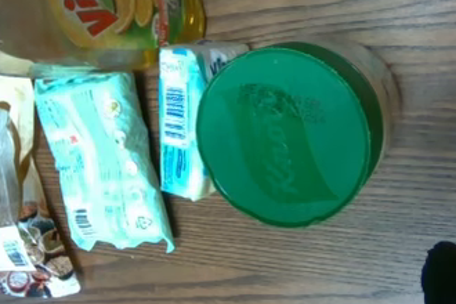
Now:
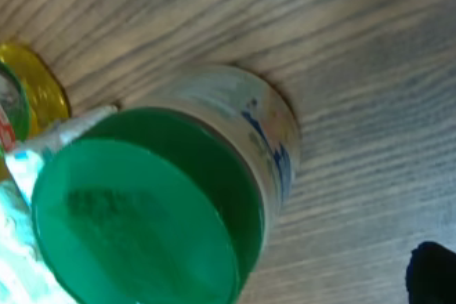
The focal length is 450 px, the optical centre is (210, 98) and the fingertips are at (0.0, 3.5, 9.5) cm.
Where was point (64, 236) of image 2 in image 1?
[220, 116]
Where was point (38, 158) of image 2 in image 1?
[194, 58]
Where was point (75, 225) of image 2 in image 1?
[236, 110]
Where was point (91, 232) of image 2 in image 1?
[248, 119]
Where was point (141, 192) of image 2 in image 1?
[311, 100]
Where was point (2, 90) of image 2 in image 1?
out of view
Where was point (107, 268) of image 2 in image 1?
[246, 151]
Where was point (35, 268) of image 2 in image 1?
[120, 152]
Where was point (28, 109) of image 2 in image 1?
[181, 21]
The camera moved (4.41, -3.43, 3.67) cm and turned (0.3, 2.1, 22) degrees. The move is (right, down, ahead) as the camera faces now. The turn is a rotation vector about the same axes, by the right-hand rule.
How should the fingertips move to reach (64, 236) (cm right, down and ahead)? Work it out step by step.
Same point in image 1: (220, 116)
Lens distortion: small
Corrected for the turn = (220, 116) rotated by (-0.3, -2.1, -22) degrees = (210, 116)
Shift in x = 210 - 64 = 146 px
Pixels from centre = 210 - 210 = 0 px
Depth = (focal length × move right - pixels from centre × move ahead) / shift = (450 × 4.41 - 0 × 3.67) / 146 = (1984.5 - 0) / 146 = 1984.5 / 146 = 13.6 cm
Right of the camera = (x - centre x) × depth / focal length = (64 - 210) × 13.6 / 450 = -4.4 cm
Down from the camera = (y - centre y) × depth / focal length = (236 - 98) × 13.6 / 450 = 4.2 cm
From the fingertips = (right, down, depth) - fingertips = (-4.4, 4.2, 13.6) - (0.0, 3.5, 9.5) = (-4.4, 0.7, 4.1) cm
Would the fingertips close on that exact spot? no
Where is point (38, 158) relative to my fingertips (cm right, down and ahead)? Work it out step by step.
Same point in image 1: (194, 58)
Lens distortion: small
Corrected for the turn = (194, 58) rotated by (-0.3, -2.1, -22) degrees = (164, 72)
Shift in x = 164 - 38 = 126 px
Pixels from centre = 164 - 210 = -46 px
Depth = (focal length × move right - pixels from centre × move ahead) / shift = (450 × 4.41 - (-46) × 3.67) / 126 = (1984.5 - (-168.82)) / 126 = 2153.32 / 126 = 17.1 cm
Right of the camera = (x - centre x) × depth / focal length = (38 - 210) × 17.1 / 450 = -6.5 cm
Down from the camera = (y - centre y) × depth / focal length = (158 - 98) × 17.1 / 450 = 2.3 cm
From the fingertips = (right, down, depth) - fingertips = (-6.5, 2.3, 17.1) - (0.0, 3.5, 9.5) = (-6.5, -1.2, 7.6) cm
Would the fingertips close on that exact spot? no
